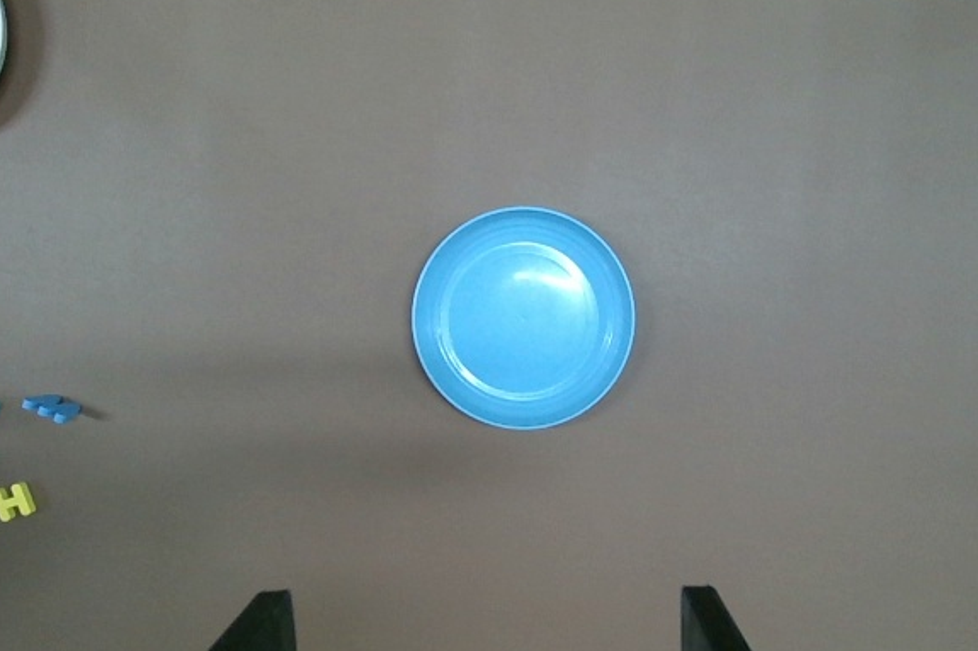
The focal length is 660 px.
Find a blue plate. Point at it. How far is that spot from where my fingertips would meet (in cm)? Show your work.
Where the fingertips would meet: at (489, 597), depth ~ 16.4 cm
Blue plate: at (523, 317), depth ~ 60.1 cm
Forward = object depth - fingertip depth = 60.1 - 16.4 = 43.7 cm
Right of the fingertips ~ 0.2 cm
Down from the fingertips ~ -9.7 cm
Distance = sqrt(forward**2 + right**2 + down**2) = sqrt(43.7**2 + 0.2**2 + (-9.7)**2) = 44.8 cm
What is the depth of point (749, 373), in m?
0.612
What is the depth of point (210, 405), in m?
0.612
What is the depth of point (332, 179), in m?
0.591
